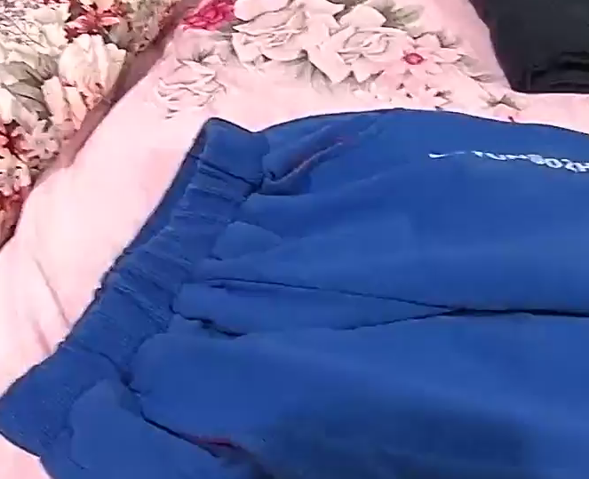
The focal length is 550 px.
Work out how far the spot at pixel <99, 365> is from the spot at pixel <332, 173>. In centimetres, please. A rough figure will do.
They're about 15 cm apart.
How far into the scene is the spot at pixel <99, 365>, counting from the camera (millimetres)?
Around 201 mm.
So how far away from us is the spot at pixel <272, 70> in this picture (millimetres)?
Estimated at 397 mm.
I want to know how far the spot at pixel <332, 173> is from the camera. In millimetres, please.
Roughly 289 mm from the viewpoint.
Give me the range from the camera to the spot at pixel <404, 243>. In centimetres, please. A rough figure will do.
Around 25 cm.
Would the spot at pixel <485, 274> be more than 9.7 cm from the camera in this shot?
yes
